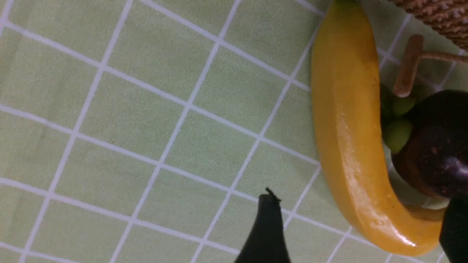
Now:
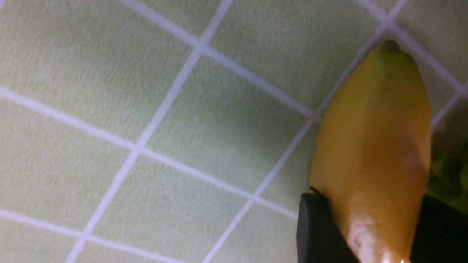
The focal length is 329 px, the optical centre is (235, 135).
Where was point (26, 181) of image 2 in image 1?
[129, 126]
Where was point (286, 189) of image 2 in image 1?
[281, 130]
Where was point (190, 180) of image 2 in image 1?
[219, 124]
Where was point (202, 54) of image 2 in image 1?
[220, 46]
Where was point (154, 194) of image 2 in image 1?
[199, 134]
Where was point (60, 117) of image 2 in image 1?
[147, 87]
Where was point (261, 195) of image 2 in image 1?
[264, 135]
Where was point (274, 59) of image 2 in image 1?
[261, 46]
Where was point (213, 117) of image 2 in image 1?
[230, 83]
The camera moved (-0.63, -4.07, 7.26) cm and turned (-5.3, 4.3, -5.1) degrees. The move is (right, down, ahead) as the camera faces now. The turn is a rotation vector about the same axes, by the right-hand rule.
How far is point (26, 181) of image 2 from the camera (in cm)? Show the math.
In image 1: (129, 126)
Lens distortion: small
With the camera's turn undone = (129, 126) rotated by (5.3, -4.3, 5.1) degrees = (103, 84)
Shift in y = 84 - 181 = -97 px
Pixels from centre = 84 - 135 = -51 px
Depth = (focal length * move down - pixels from centre * move ahead) / shift = (329 * (-4.07) - (-51) * 7.26) / (-97) = (-1339.03 - (-370.26)) / (-97) = -968.77 / (-97) = 10.0 cm
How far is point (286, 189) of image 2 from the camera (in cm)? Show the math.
In image 1: (281, 130)
Lens distortion: small
With the camera's turn undone = (281, 130) rotated by (5.3, -4.3, 5.1) degrees = (258, 103)
Shift in y = 103 - 189 = -86 px
Pixels from centre = 103 - 135 = -32 px
Depth = (focal length * move down - pixels from centre * move ahead) / shift = (329 * (-4.07) - (-32) * 7.26) / (-86) = (-1339.03 - (-232.32)) / (-86) = -1106.71 / (-86) = 12.9 cm
